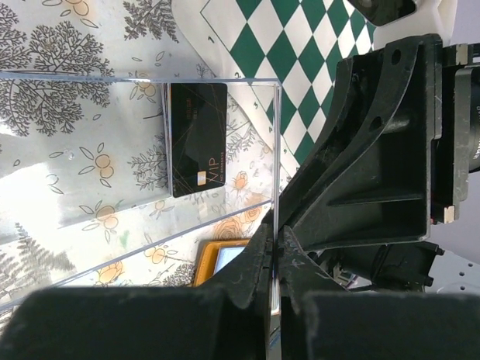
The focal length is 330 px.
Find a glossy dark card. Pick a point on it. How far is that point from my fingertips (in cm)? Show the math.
Where the fingertips would meet: at (274, 231), depth ≈ 14.9 cm
Glossy dark card: at (196, 98), depth ≈ 24.7 cm
Ahead = object depth - fingertip depth = 24.7 - 14.9 = 9.8 cm
Right of the fingertips ≈ -5.9 cm
Down from the fingertips ≈ -8.6 cm
Straight-line distance = √(ahead² + right² + down²) = √(9.8² + (-5.9)² + (-8.6)²) = 14.3 cm
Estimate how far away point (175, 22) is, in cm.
23.5
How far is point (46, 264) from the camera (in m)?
0.205
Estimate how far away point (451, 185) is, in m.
0.172
